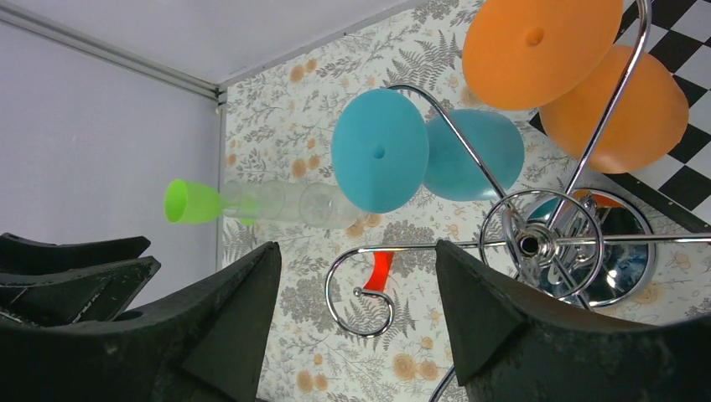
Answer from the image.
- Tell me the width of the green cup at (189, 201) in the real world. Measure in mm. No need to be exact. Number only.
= 105
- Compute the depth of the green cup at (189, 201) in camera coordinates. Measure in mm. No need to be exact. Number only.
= 648
